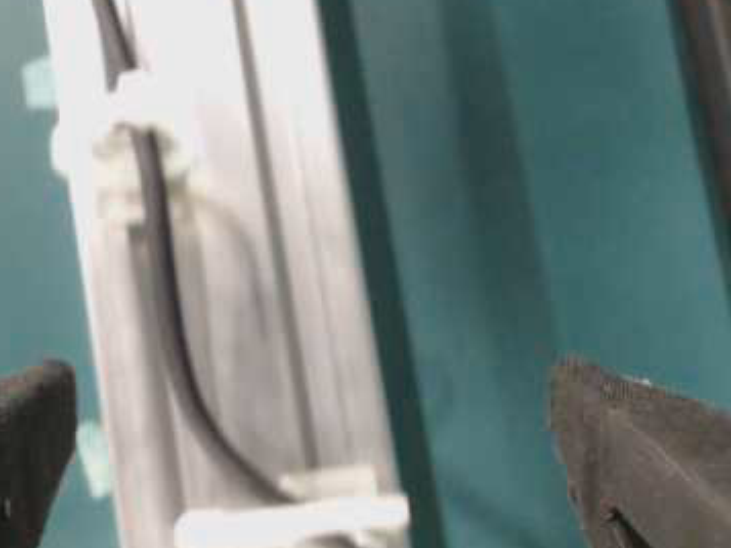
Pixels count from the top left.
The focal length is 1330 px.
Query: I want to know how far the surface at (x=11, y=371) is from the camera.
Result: 12.0 inches
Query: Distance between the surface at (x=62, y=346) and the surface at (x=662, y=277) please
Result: 5.5 inches
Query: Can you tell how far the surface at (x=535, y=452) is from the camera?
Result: 12.0 inches
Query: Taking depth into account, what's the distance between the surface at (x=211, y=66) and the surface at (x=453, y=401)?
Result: 3.7 inches
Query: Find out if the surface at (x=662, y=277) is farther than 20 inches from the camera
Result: no
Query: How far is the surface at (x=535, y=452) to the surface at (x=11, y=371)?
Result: 4.8 inches
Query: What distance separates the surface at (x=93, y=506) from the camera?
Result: 11.8 inches
